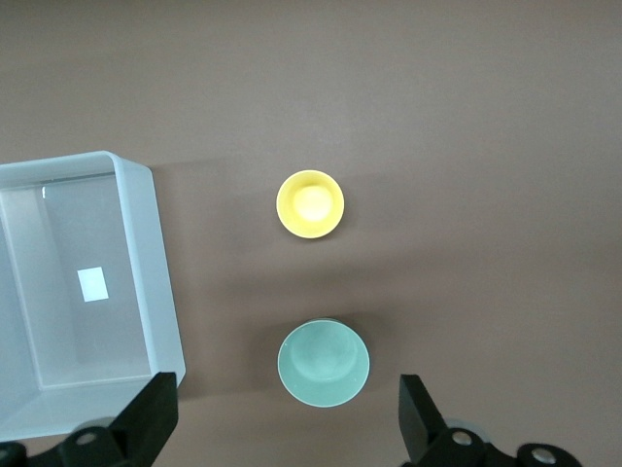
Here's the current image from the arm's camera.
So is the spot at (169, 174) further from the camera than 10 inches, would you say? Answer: yes
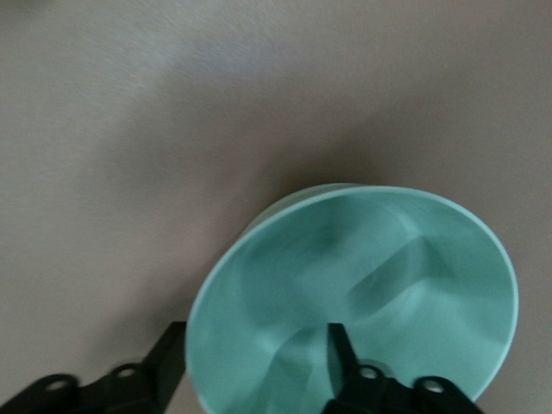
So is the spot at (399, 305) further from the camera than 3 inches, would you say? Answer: yes
